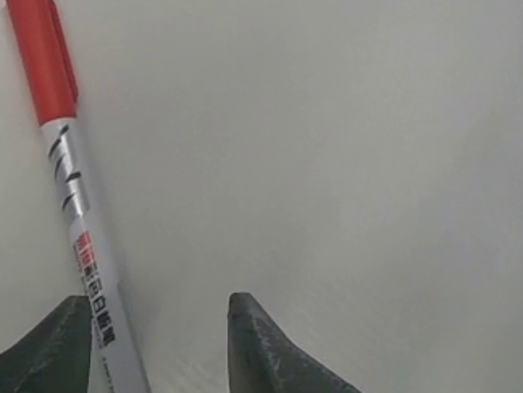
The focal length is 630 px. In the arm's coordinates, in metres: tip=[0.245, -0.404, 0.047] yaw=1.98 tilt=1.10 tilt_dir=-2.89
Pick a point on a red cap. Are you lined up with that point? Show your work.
Red cap: pixel (42, 50)
Where the gripper would land, going straight down: (133, 314)
Error right in the image ~ -0.030 m
Error up in the image ~ 0.070 m
Image right, in the arm's axes = (cos(yaw), sin(yaw)) = (cos(1.98), sin(1.98)) = (-0.398, 0.917)
Image up, in the arm's axes = (-sin(yaw), cos(yaw)) = (-0.917, -0.398)
Move = error right * image right + error up * image up = -0.030 * (-0.398, 0.917) + 0.070 * (-0.917, -0.398) = (-0.052, -0.055) m
Goal = tip + move = (0.245, -0.404) + (-0.052, -0.055) = (0.193, -0.459) m
Distance to move = sqrt((-0.052)**2 + (-0.055)**2) = 0.076 m
Lined up (within 0.02 m)? 0.076 >= 0.02, so no
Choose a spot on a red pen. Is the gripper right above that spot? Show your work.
Red pen: pixel (84, 228)
Where the gripper would land, going straight down: (133, 314)
Error right in the image ~ -0.015 m
Error up in the image ~ 0.023 m
Image right, in the arm's axes = (cos(yaw), sin(yaw)) = (cos(1.98), sin(1.98)) = (-0.398, 0.917)
Image up, in the arm's axes = (-sin(yaw), cos(yaw)) = (-0.917, -0.398)
Move = error right * image right + error up * image up = -0.015 * (-0.398, 0.917) + 0.023 * (-0.917, -0.398) = (-0.015, -0.023) m
Goal = tip + move = (0.245, -0.404) + (-0.015, -0.023) = (0.230, -0.427) m
Distance to move = sqrt((-0.015)**2 + (-0.023)**2) = 0.027 m
Lined up (within 0.02 m)? 0.027 >= 0.02, so no
